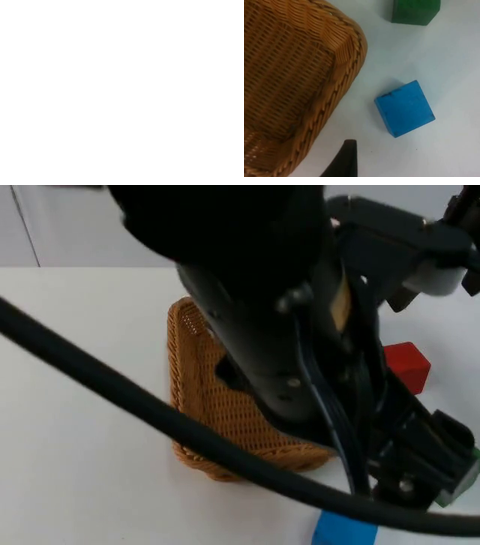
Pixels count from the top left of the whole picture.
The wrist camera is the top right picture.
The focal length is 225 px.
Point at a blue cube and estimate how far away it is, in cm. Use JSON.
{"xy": [404, 108], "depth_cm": 24.8}
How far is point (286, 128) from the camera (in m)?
0.280
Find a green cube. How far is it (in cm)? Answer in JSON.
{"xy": [415, 11], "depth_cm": 26.6}
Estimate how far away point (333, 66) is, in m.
0.287
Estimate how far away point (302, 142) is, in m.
0.229
